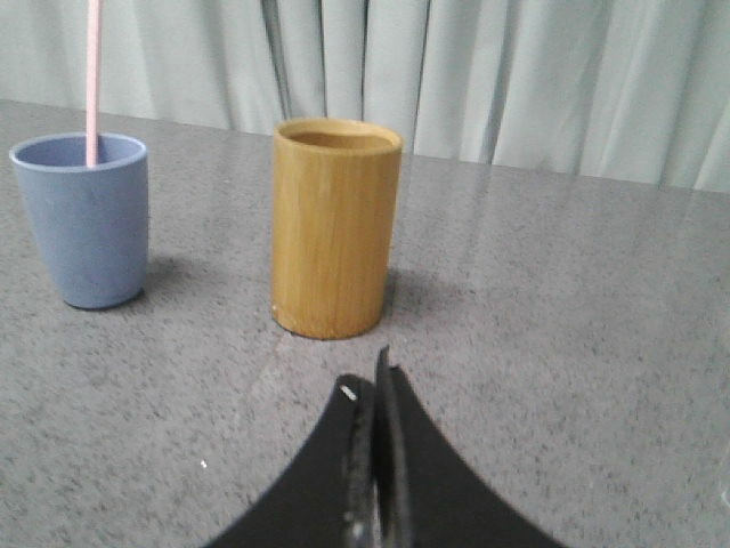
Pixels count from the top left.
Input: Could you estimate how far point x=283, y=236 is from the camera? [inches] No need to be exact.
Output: 14 in.
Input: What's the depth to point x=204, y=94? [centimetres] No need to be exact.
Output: 80 cm or so.
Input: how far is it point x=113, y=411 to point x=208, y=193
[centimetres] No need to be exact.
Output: Straight line: 33 cm.
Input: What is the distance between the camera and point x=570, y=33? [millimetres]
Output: I'd estimate 674 mm.
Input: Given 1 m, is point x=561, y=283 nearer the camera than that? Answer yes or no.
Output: Yes
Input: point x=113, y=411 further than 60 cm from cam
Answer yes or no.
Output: No
